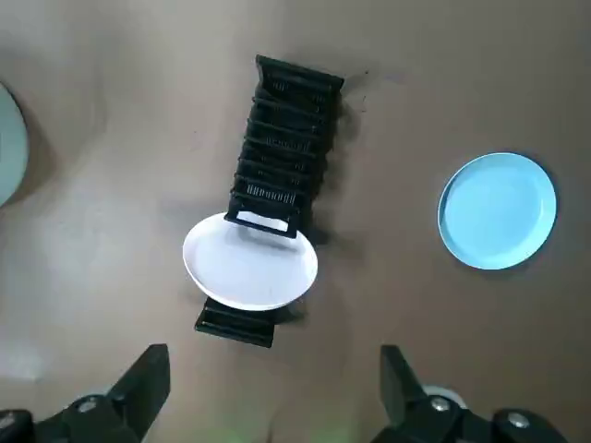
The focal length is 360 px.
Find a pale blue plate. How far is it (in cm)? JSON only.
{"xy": [497, 203], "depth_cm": 56.7}
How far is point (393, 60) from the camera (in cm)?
53.2
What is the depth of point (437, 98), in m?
0.54
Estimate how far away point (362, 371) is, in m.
0.63
